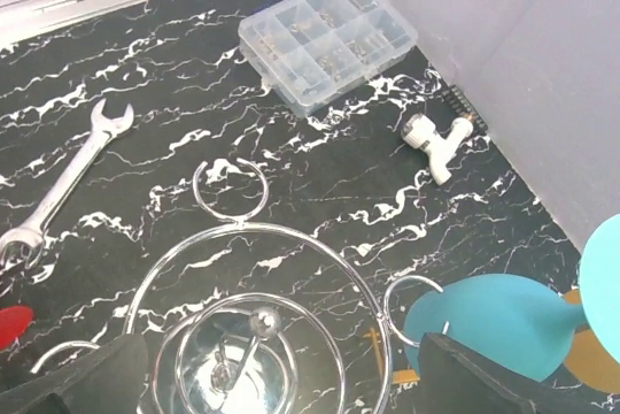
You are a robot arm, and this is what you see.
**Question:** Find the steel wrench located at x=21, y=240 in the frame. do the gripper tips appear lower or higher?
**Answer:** lower

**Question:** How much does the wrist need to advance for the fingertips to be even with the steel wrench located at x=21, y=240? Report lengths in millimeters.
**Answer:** 272

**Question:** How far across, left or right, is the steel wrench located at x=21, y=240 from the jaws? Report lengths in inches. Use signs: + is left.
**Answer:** 10.1

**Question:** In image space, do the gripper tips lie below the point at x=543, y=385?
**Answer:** no

